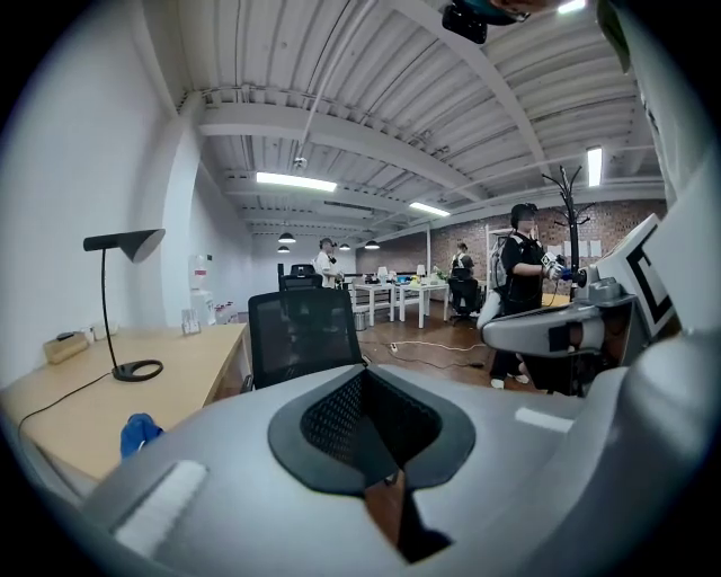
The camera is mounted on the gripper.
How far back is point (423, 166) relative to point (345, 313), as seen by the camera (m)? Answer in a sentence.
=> Behind point (345, 313), at a greater camera distance, sits point (423, 166), by 1.48 m.
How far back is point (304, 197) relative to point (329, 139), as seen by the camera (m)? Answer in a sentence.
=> Behind point (329, 139), at a greater camera distance, sits point (304, 197), by 1.94 m.
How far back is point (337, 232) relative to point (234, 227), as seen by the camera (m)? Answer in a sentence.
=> Behind point (234, 227), at a greater camera distance, sits point (337, 232), by 1.74 m.
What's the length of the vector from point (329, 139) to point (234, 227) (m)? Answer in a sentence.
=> The actual distance between point (329, 139) and point (234, 227) is close to 3.37 m.
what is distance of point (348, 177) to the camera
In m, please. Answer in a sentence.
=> The estimated depth of point (348, 177) from the camera is 3.23 m.
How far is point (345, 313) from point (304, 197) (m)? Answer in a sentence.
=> Point (304, 197) lies at a distance from point (345, 313) of about 3.71 m.
